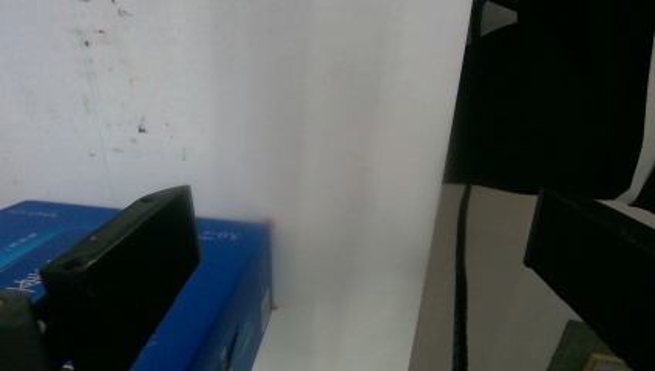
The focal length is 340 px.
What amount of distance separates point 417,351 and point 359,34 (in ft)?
3.90

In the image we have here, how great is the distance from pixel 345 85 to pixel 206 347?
0.20m

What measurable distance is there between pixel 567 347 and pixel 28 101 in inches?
58.80

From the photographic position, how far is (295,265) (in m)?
0.32

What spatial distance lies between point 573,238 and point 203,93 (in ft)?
0.87

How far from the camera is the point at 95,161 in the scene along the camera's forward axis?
0.30 metres

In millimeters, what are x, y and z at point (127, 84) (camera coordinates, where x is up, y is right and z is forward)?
(84, -165, 275)

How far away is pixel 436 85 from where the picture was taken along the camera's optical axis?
0.25m

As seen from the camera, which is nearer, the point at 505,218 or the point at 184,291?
the point at 184,291

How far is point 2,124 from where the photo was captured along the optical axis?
29.8cm

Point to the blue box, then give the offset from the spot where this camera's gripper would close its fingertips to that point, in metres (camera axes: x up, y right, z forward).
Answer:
(217, 308), offset (-0.067, -0.077, 0.089)

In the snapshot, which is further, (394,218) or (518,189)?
(518,189)

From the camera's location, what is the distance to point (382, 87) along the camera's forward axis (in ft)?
0.85

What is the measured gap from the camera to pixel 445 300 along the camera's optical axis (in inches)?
43.09

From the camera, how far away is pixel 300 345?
0.36 m

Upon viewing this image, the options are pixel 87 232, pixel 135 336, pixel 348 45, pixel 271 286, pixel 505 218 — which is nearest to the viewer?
pixel 135 336

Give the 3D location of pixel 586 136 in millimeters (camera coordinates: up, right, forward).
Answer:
(51, 269, 346)

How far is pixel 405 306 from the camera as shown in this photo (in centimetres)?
32.6
